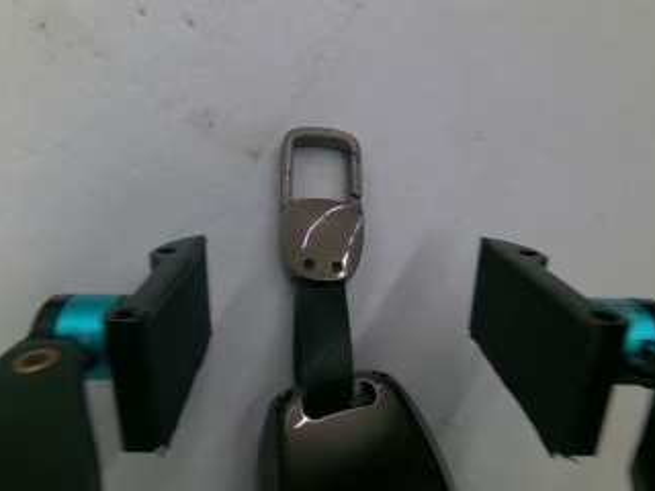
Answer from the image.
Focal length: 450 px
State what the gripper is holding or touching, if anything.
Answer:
Nothing; the jaws are open.
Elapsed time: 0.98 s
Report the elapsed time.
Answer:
0.98 s
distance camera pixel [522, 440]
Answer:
Roughly 4.6 inches
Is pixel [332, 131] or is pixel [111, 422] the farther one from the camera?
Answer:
Pixel [332, 131]
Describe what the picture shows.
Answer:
A shiny dark key fob with a short black strap and a metal clasp lies on a pale surface between two open black gripper jaws.
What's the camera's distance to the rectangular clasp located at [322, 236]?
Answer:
Roughly 4.3 inches
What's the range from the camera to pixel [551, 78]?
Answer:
Roughly 5.8 inches
